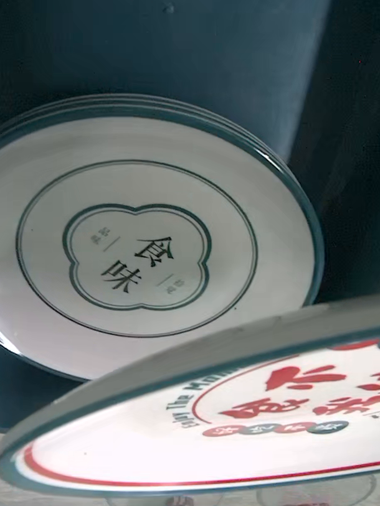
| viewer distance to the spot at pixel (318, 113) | 23 centimetres |
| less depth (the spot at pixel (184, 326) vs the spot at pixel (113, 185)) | the spot at pixel (113, 185) |
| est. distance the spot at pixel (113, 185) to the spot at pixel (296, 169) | 10 centimetres |
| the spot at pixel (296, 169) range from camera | 25 centimetres |
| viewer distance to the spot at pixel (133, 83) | 22 centimetres |
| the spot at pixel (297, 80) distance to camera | 22 centimetres |
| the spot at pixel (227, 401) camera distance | 14 centimetres |
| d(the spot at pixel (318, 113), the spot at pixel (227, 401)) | 16 centimetres |
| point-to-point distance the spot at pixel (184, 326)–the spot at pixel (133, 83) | 15 centimetres |
